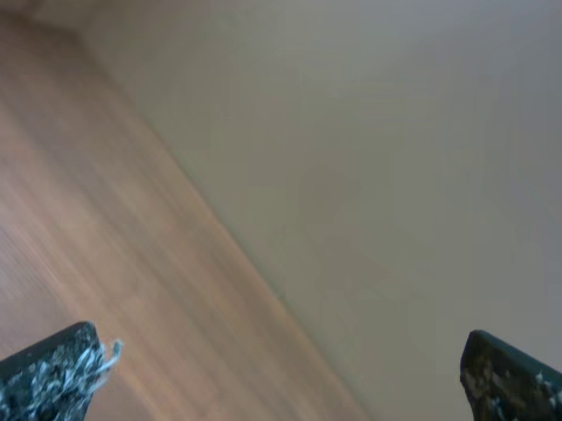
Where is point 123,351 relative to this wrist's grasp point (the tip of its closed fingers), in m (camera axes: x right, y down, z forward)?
(-0.169, 0.117, 0.311)

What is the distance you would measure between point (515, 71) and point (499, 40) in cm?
5.6

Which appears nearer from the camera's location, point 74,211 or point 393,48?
point 74,211

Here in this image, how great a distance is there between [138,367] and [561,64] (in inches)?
28.48

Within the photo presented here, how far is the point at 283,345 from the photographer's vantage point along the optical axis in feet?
2.18

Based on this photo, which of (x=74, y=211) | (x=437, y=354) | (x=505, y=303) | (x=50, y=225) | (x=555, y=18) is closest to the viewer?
(x=50, y=225)

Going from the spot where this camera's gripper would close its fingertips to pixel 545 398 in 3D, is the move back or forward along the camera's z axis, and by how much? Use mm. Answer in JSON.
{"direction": "back", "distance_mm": 29}

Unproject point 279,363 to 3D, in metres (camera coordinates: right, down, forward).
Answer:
(-0.003, 0.252, 0.625)

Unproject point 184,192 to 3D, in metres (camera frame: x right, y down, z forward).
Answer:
(-0.176, -0.033, 0.698)

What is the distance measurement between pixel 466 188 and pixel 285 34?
0.41m

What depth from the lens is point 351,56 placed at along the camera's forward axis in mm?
635

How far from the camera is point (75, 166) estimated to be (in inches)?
20.12

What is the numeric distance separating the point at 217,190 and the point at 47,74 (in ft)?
1.09

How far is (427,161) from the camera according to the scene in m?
0.65

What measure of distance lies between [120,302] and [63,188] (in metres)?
0.16

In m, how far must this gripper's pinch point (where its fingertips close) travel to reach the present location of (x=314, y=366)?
0.67

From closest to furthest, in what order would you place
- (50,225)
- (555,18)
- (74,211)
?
(50,225), (74,211), (555,18)

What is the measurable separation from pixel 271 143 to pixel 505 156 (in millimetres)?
400

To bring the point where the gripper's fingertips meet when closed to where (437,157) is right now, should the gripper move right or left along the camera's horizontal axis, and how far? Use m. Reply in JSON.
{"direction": "right", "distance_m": 0.267}

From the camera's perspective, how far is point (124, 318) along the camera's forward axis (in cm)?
43.3

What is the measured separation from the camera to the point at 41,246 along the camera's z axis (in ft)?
1.32

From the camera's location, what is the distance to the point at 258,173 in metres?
0.72

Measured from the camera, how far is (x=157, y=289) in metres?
0.50

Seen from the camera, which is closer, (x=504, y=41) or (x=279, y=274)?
(x=504, y=41)

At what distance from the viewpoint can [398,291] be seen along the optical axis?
71.6cm

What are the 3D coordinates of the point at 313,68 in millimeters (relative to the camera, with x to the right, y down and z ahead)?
(56, -245, 653)

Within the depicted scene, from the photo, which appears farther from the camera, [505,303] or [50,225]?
[505,303]
